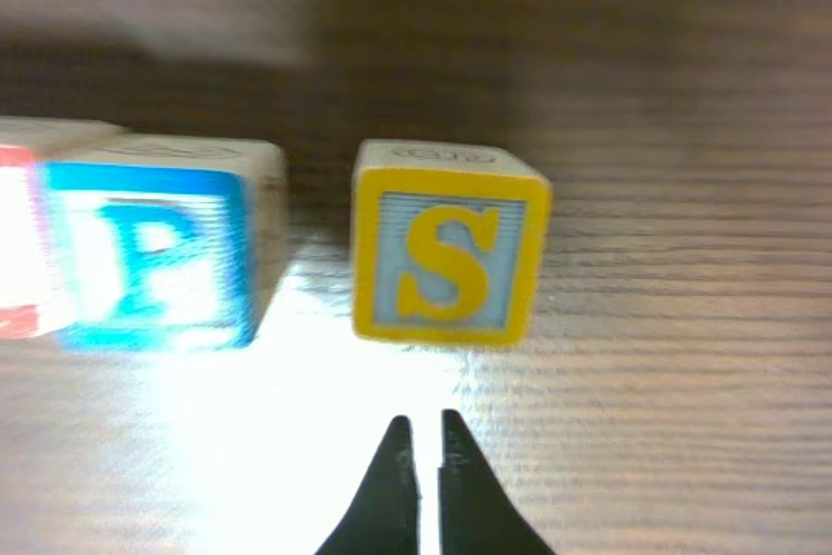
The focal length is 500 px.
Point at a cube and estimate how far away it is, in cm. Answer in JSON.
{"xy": [452, 199], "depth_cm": 7.8}
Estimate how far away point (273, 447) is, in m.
0.13
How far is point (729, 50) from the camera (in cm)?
10.0
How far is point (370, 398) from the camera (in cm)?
12.5
